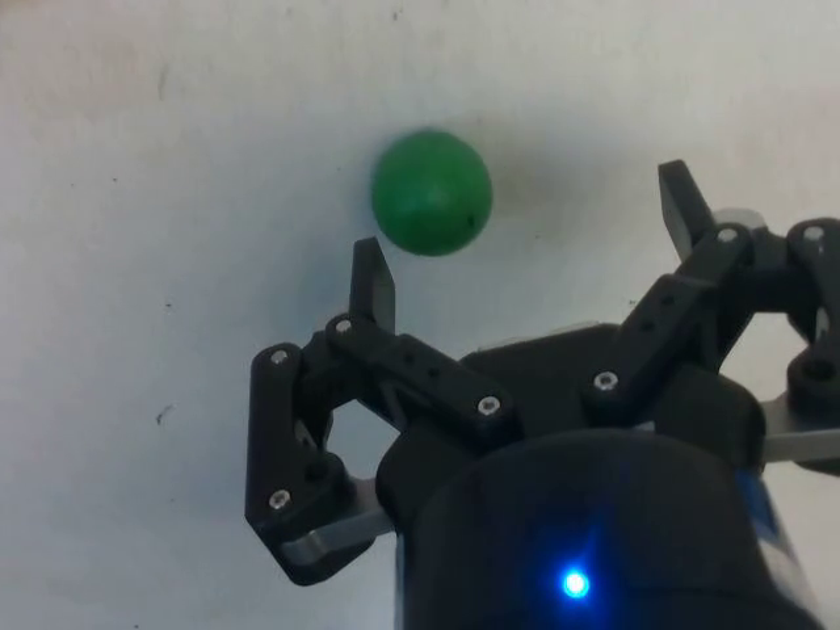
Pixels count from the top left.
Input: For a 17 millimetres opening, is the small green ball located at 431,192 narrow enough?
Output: No
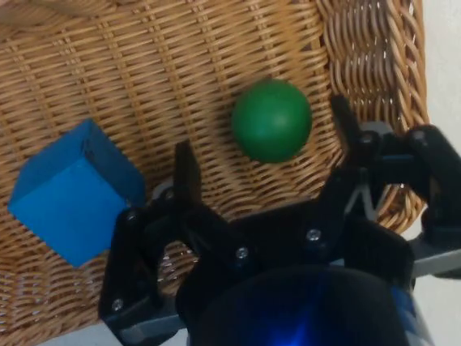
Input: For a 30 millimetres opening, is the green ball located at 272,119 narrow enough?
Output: No
